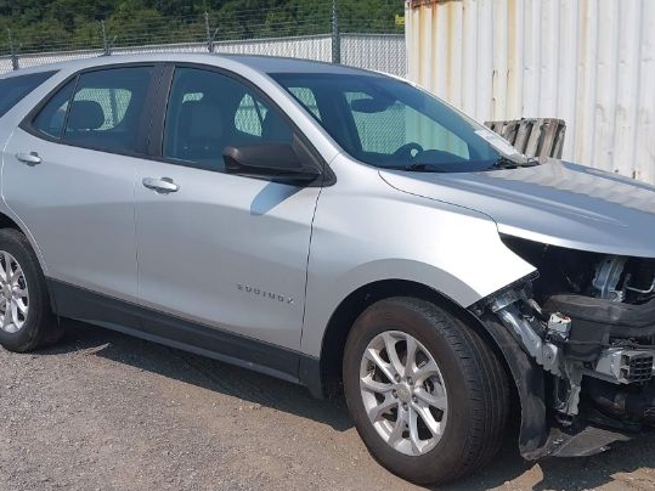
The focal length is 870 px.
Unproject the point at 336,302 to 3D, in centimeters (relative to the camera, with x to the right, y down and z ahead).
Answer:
(4, 25, 385)

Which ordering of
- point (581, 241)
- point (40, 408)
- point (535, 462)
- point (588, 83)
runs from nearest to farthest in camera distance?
point (581, 241) → point (535, 462) → point (40, 408) → point (588, 83)

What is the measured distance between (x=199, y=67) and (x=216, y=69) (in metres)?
0.14

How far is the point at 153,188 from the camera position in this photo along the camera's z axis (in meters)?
4.53

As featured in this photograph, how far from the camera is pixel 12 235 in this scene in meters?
5.45

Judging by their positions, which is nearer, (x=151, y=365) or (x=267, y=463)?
(x=267, y=463)

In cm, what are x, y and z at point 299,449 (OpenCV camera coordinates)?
(-13, 98, 418)

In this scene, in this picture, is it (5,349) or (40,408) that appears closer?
(40,408)

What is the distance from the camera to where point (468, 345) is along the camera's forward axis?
343 cm

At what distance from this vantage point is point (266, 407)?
4685mm

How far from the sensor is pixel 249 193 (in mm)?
4157

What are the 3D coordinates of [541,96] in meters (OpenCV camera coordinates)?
(2.45, -1.70, 9.97)

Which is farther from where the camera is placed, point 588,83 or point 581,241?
point 588,83

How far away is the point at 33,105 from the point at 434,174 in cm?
277

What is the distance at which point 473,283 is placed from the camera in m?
3.36

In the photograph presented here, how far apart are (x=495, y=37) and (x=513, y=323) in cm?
774

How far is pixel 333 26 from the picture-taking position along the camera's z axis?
13.4 m

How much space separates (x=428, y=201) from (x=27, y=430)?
240 centimetres

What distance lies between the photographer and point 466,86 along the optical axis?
11.0 metres

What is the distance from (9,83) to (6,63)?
17019 millimetres

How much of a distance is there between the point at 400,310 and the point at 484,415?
548mm

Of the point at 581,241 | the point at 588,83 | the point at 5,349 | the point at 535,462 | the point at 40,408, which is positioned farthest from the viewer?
the point at 588,83

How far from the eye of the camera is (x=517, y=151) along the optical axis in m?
4.93
